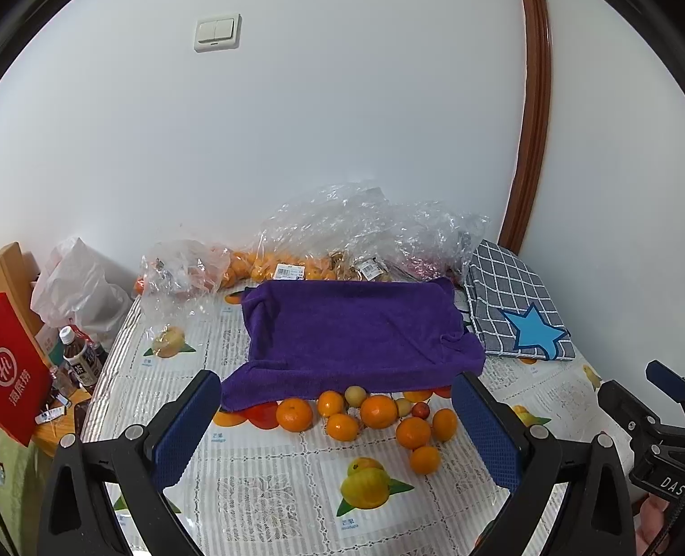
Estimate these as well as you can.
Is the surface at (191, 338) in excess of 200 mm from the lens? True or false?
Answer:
True.
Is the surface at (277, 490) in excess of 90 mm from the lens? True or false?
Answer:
True.
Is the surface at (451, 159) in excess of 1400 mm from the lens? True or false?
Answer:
False.
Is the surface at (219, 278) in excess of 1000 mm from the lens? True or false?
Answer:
False.
